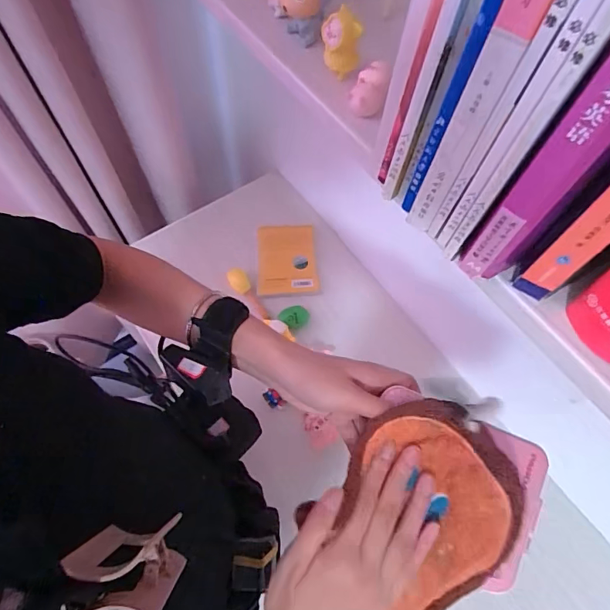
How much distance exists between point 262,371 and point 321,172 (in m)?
0.505

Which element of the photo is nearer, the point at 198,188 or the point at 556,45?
the point at 556,45

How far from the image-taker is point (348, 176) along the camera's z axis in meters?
0.727

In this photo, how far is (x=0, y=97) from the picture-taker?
0.594m

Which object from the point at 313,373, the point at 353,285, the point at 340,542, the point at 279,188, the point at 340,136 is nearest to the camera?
the point at 340,542

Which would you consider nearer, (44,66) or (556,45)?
(556,45)

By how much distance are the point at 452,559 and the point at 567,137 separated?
0.954 feet

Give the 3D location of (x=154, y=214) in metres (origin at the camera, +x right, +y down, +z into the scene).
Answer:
(-0.321, -0.194, 0.928)

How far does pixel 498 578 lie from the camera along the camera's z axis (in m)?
0.322

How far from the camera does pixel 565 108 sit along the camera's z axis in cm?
15.0

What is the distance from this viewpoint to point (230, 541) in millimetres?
465

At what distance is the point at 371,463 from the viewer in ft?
1.062

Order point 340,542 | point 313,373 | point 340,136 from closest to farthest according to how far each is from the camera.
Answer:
point 340,542 → point 313,373 → point 340,136

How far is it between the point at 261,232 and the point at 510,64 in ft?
2.251

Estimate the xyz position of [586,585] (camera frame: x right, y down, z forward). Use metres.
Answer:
(0.392, 0.391, 0.603)

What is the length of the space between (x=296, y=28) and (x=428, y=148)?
0.177m

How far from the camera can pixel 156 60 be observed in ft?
2.282

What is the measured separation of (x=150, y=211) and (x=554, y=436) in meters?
0.835

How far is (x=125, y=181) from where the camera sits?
848 millimetres

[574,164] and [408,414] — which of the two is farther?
[408,414]

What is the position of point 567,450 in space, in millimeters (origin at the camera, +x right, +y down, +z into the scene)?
(364, 201, 600)

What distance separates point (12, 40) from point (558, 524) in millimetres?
1004

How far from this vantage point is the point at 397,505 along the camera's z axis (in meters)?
0.314
